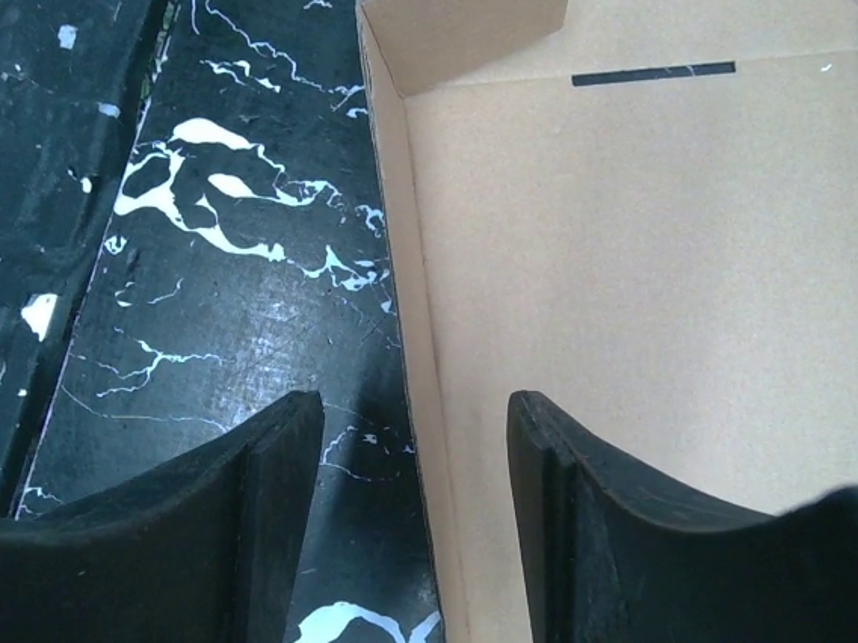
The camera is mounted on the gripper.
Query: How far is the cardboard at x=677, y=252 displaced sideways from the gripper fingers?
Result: right 0.090 m
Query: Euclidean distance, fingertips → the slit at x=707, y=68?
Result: about 0.162 m
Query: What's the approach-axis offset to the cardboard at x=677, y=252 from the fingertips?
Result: about 0.069 m
